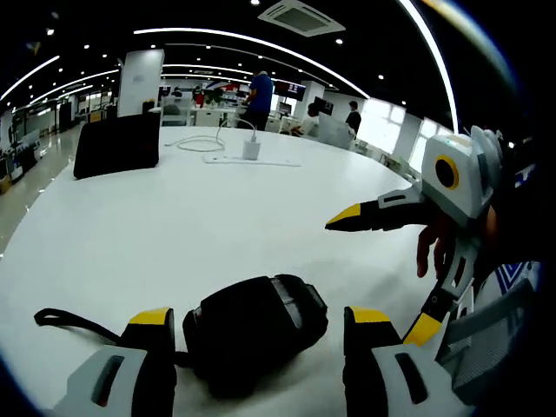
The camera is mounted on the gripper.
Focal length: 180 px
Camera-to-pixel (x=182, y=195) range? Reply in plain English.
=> Approximately 0.287 metres.
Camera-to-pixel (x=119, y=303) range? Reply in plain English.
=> Approximately 0.118 metres.
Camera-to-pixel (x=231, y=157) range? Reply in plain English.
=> Approximately 0.489 metres.
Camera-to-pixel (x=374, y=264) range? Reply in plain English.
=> Approximately 0.257 metres.
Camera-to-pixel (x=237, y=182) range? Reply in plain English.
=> Approximately 0.373 metres.
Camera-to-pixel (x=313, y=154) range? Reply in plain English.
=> Approximately 0.831 metres.
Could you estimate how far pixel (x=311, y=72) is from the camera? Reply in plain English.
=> Close to 4.226 metres.
